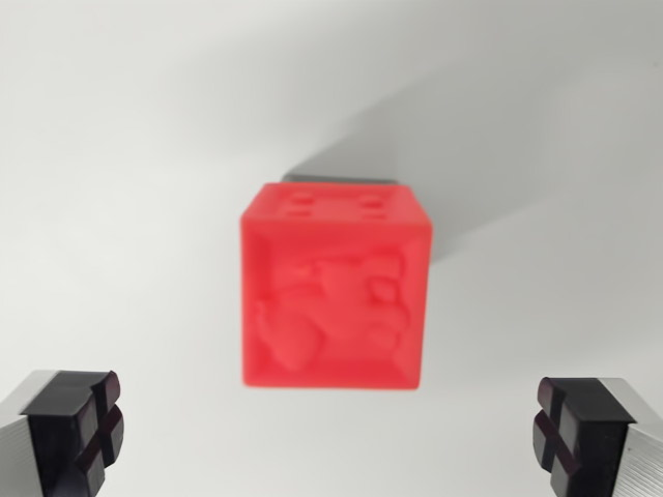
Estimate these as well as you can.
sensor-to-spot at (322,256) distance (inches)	6.0
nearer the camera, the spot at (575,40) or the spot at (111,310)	spot at (575,40)
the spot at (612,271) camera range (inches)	10.4
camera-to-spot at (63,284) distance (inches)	10.5
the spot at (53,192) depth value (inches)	10.0
